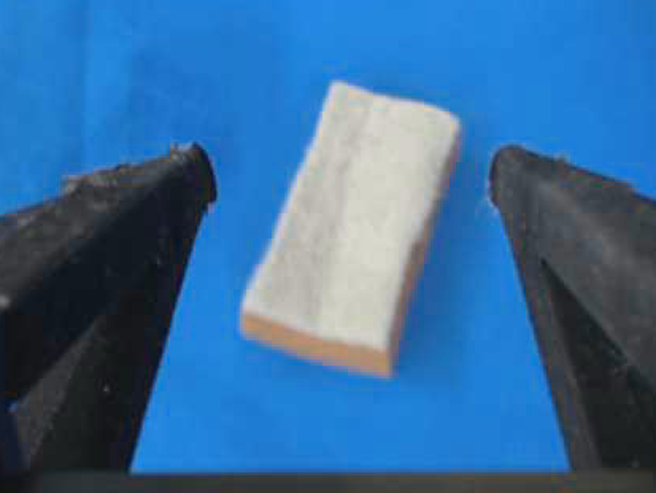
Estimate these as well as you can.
the sponge aperture needed:
6cm
longest extent of the sponge:
11cm
depth at the sponge:
40cm
